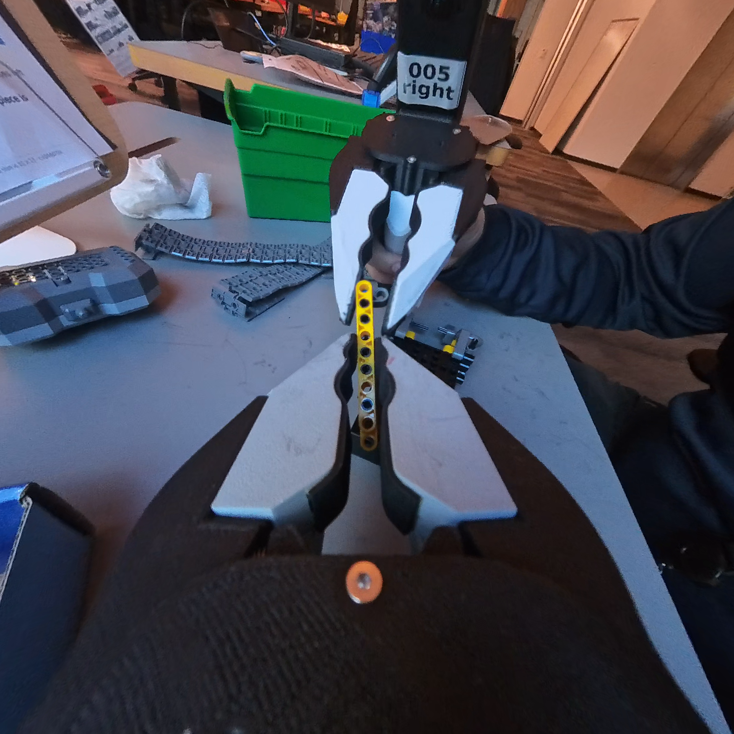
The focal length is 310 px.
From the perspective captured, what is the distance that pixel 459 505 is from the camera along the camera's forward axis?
0.065m

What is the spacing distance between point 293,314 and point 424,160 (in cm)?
16.2

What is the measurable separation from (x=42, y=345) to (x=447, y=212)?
28.2cm

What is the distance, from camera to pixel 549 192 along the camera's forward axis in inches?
134.24

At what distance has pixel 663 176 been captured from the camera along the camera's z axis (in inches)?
175.55

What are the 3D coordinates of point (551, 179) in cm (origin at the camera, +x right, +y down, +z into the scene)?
(230.5, -233.3, 384.0)

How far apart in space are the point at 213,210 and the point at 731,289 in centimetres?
55.6

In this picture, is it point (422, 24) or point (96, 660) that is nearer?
point (96, 660)

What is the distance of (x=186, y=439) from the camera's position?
189 mm

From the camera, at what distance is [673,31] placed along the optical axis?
359.3 cm

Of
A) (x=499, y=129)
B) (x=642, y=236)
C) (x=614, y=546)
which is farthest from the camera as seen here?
(x=499, y=129)

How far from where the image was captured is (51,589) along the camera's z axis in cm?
11.2

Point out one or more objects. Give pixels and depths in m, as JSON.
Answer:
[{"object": "grey table", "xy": [159, 377], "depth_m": 0.213}, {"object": "green plastic bin", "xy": [289, 159], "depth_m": 0.348}]

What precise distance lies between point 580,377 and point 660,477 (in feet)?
0.527

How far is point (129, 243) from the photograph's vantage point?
0.308 m

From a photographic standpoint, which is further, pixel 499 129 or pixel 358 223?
pixel 499 129

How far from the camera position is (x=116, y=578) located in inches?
2.11

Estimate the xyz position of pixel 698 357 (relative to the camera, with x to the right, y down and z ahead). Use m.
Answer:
(0.481, -0.014, 0.447)
